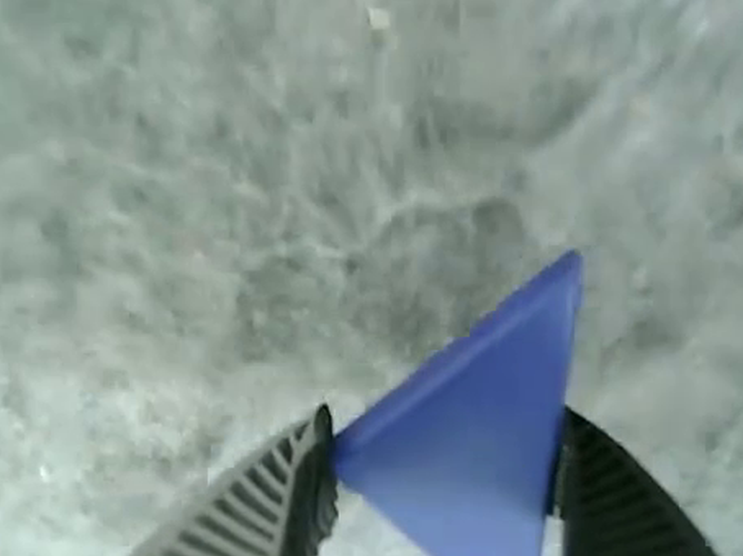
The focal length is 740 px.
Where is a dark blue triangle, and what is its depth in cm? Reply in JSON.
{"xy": [468, 442], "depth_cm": 11.6}
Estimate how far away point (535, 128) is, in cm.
12.1
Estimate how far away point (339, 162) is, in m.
0.123
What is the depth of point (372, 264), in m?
0.131
